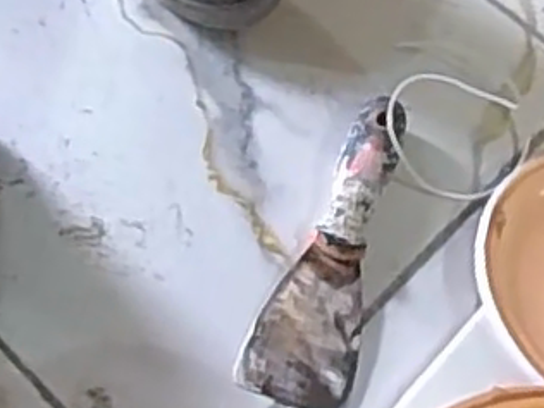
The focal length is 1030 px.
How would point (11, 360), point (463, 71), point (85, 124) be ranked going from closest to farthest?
point (11, 360)
point (85, 124)
point (463, 71)

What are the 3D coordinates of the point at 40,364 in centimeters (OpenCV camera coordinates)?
(-12.5, 8.7, 55.1)

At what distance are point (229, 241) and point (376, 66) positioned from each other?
0.538 ft

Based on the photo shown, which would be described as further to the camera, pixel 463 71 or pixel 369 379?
pixel 463 71

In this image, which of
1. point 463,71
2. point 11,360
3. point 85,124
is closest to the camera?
point 11,360

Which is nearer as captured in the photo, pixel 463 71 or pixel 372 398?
pixel 372 398

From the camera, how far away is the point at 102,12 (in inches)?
25.99

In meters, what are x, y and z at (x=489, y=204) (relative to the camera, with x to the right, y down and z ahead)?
(0.127, 0.000, 0.629)

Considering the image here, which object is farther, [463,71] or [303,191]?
[463,71]

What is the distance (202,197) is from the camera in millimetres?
613

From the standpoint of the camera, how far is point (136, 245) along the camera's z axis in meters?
0.59

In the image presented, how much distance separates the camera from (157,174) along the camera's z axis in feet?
2.02

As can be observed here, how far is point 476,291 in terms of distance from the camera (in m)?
0.62

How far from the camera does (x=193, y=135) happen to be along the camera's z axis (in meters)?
0.63

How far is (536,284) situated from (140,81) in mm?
264

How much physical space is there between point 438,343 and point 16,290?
0.24 m

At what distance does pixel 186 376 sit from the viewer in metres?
0.56

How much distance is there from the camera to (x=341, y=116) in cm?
65.1

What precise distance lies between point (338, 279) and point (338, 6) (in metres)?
0.20

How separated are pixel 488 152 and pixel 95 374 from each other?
284 millimetres

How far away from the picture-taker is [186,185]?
0.62m

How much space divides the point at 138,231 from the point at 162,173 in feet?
0.14

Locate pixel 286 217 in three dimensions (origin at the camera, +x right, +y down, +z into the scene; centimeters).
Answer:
(0.8, 0.8, 61.5)
